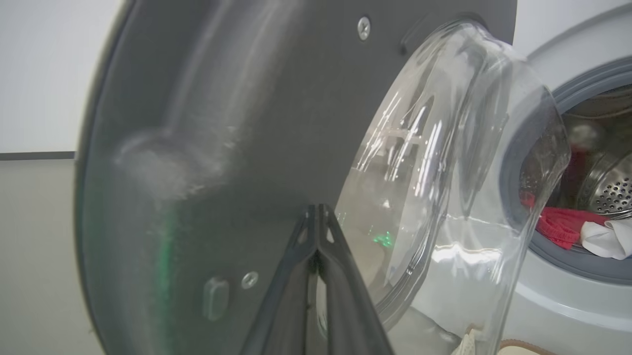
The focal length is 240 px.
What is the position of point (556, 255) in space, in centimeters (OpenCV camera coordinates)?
(43.0, 11.2, 41.5)

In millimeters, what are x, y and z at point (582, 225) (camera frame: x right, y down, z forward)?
(509, 62, 437)

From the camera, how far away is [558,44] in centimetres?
31.8

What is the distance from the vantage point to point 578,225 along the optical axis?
446mm

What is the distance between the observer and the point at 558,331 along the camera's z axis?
43.2 centimetres

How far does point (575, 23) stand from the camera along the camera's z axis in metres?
0.29

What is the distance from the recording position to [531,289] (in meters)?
0.45

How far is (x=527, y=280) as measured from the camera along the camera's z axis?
1.483ft

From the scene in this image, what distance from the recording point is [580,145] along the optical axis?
1.948 ft

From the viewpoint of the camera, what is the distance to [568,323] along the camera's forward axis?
1.365 feet

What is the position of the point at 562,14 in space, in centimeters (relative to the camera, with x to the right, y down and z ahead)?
(32.5, -23.7, 29.1)

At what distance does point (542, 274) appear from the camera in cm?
43.4
